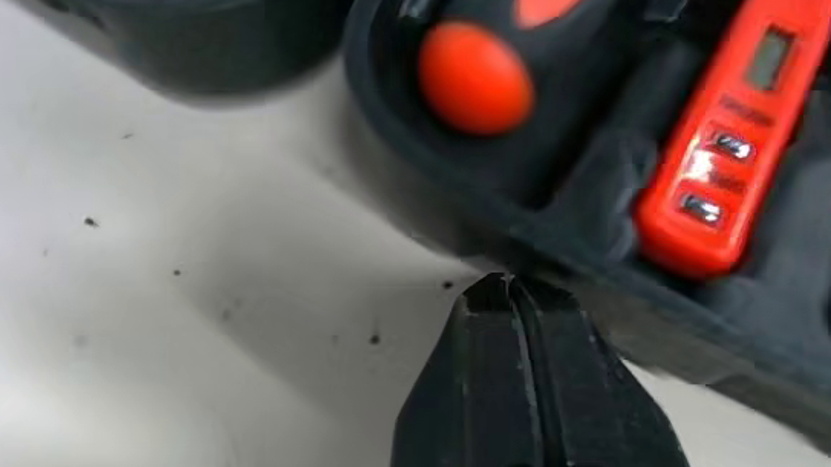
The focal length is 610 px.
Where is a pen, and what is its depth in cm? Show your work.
Pixel: (736, 111)
Endpoints: (710, 61), (804, 100)
Size in pixels = √((804 − 710)² + (100 − 61)²) = 102 px
True size ≈ 1.7 cm
Distance = focal length × true size / size in pixels = 610 × 1.7 / 102 = 10.2 cm
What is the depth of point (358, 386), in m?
0.097
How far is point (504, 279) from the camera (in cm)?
9.9
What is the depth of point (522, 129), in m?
0.105
